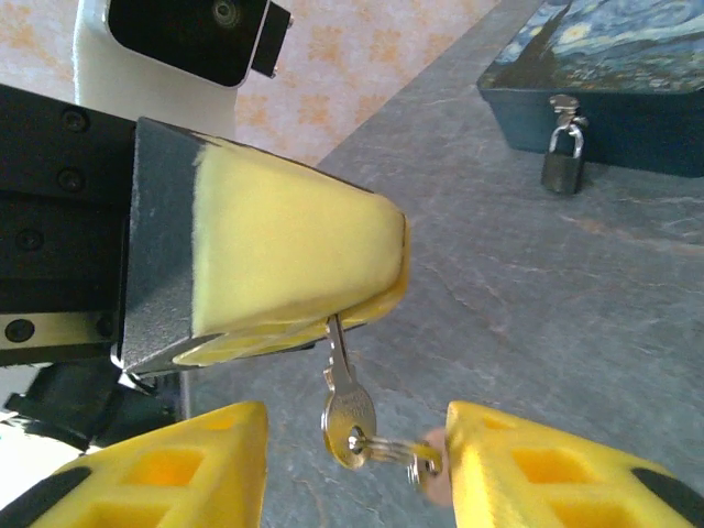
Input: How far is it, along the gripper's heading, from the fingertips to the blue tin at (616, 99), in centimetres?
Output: Approx. 22.4 centimetres.
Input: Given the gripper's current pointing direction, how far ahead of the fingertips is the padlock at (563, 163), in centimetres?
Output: Approx. 25.6 centimetres.
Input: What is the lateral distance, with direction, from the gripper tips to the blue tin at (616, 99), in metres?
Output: Right: 0.167 metres.
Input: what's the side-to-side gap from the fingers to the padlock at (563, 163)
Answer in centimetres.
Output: Right: 15.7 centimetres.
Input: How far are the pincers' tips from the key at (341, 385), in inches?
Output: Approx. 0.5 inches.
